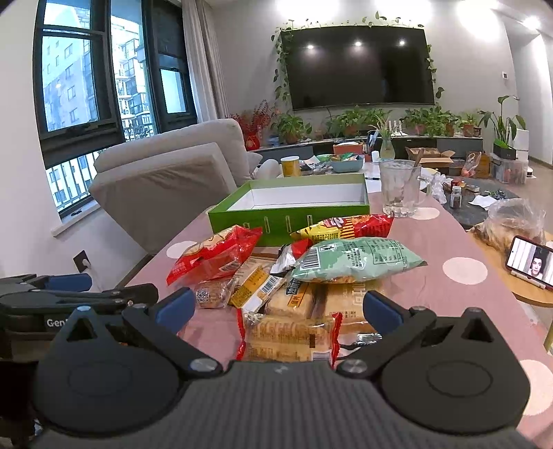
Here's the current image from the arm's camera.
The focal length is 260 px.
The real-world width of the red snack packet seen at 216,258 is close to 5.5 cm.
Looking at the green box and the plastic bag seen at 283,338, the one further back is the green box.
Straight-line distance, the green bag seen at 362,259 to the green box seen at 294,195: 40.1 cm.
